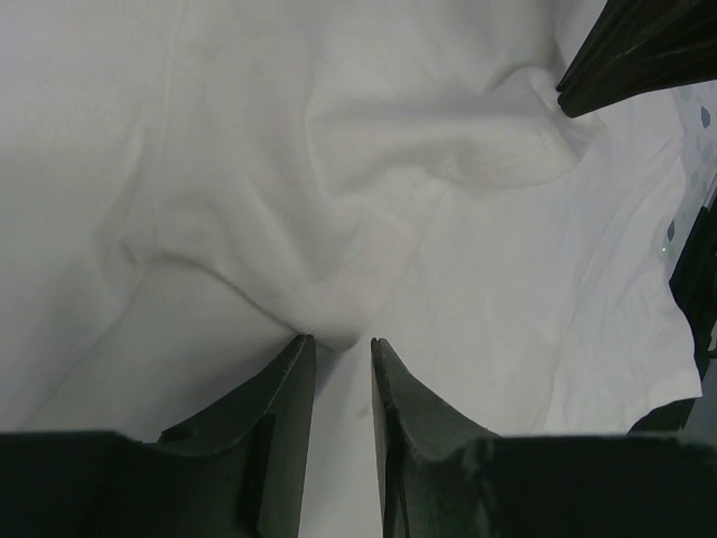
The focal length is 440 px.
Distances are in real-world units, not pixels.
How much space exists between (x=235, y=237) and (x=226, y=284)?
0.048ft

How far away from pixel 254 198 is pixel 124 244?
0.125 feet

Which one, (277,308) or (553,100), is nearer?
(277,308)

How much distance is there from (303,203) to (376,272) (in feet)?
0.131

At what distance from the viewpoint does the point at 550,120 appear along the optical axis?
194mm

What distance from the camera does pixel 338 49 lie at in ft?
0.466

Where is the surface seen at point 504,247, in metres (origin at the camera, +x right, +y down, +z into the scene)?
(0.066, -0.012, 0.207)

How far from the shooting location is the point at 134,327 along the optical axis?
119mm

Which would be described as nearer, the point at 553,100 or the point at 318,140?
the point at 318,140

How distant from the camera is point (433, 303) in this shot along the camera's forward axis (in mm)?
184

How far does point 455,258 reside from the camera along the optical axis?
188mm

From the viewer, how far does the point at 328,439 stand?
0.534ft

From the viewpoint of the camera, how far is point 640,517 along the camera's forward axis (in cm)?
3.0

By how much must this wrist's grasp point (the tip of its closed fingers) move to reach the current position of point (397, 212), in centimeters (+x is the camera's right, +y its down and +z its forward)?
(2.0, -4.7, 1.7)

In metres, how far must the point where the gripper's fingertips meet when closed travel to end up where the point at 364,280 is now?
0.026

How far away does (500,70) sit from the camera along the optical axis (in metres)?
0.187

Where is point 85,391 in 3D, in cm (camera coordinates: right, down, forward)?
(-7.4, 3.2, 11.5)

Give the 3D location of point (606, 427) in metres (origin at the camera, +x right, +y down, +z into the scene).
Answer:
(0.165, 0.106, 0.297)

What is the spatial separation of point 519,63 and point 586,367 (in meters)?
0.185

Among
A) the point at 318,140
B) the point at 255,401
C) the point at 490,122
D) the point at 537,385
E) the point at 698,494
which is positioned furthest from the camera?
the point at 537,385

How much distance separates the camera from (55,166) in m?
0.104

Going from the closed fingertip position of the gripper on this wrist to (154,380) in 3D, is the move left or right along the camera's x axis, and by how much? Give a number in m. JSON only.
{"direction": "left", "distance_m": 0.052}

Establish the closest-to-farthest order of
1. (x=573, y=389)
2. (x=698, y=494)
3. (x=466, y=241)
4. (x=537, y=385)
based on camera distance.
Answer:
(x=698, y=494)
(x=466, y=241)
(x=537, y=385)
(x=573, y=389)

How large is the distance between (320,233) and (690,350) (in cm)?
33.6

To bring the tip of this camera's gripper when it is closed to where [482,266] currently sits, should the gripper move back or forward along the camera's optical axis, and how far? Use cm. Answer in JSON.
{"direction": "forward", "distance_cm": 5.1}

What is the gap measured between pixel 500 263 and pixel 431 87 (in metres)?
0.086

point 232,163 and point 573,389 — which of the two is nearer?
point 232,163
